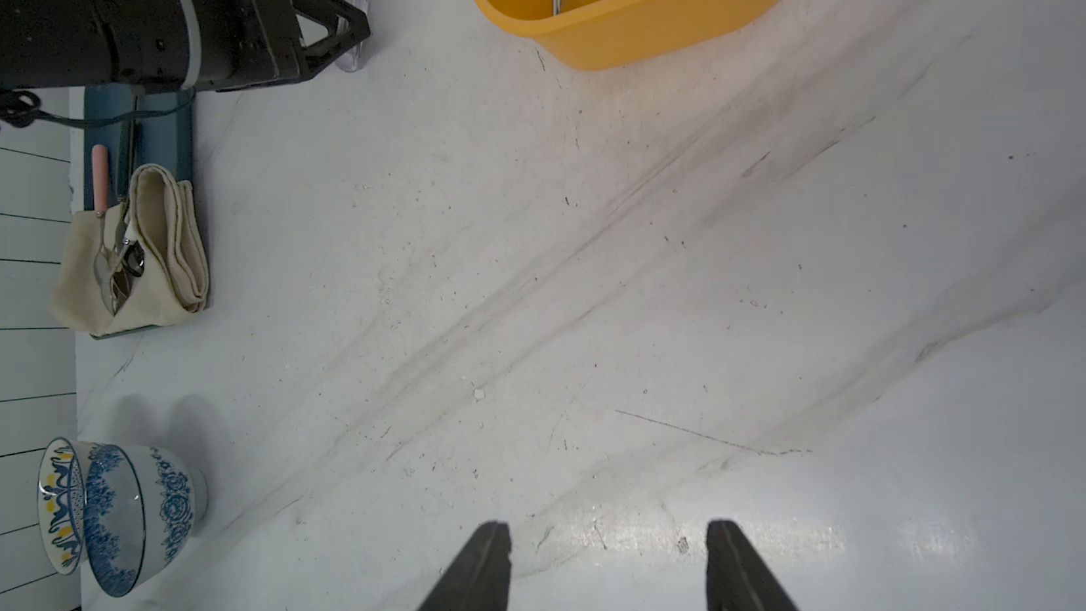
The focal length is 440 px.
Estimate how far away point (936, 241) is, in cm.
18.5
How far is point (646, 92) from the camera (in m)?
0.243
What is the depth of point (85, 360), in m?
0.535
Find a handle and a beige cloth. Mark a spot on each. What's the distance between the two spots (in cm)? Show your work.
Handle: at (96, 150), depth ≈ 53.5 cm
Beige cloth: at (171, 289), depth ≈ 41.0 cm
Gap across the image ≈ 26.8 cm
Depth gap = 53.5 - 41.0 = 12.5 cm
Straight-line distance = √(gap across the image² + depth gap²) = √(26.8² + 12.5²) = 29.6 cm
